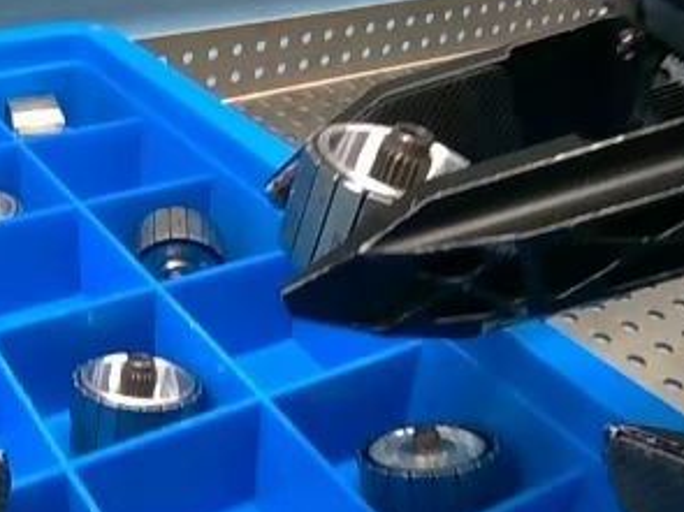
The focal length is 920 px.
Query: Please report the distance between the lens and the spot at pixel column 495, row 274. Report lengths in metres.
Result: Roughly 0.137 m.
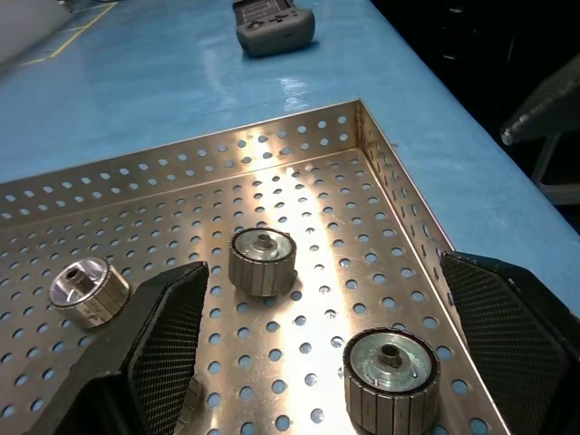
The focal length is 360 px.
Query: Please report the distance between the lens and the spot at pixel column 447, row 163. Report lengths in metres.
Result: Roughly 0.234 m.
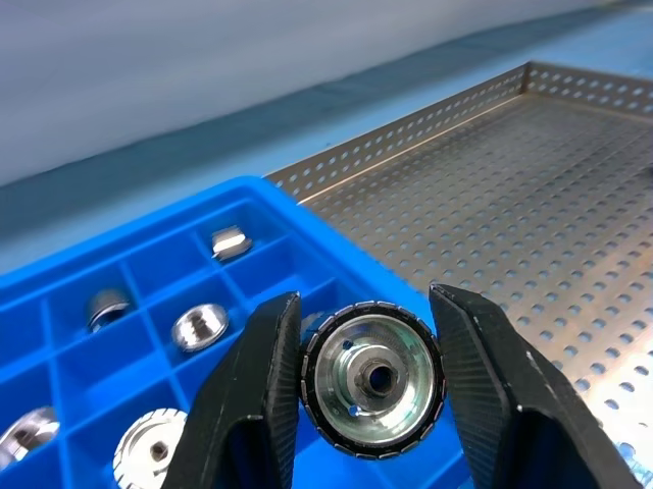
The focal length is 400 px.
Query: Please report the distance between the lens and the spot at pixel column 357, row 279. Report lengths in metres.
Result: Roughly 0.215 m.
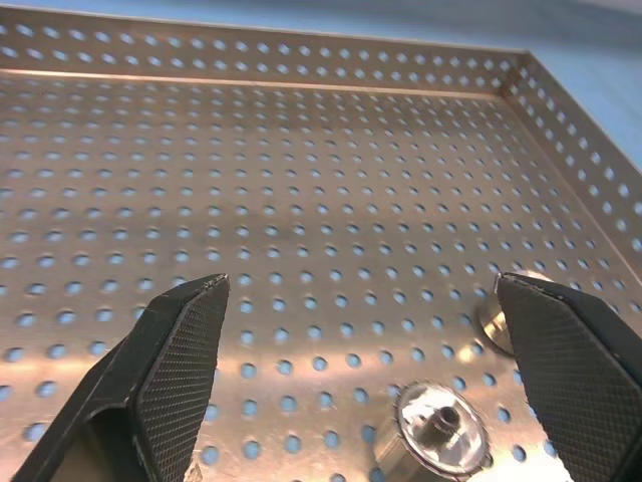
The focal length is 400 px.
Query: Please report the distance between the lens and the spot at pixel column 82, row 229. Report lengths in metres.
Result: Roughly 0.211 m.
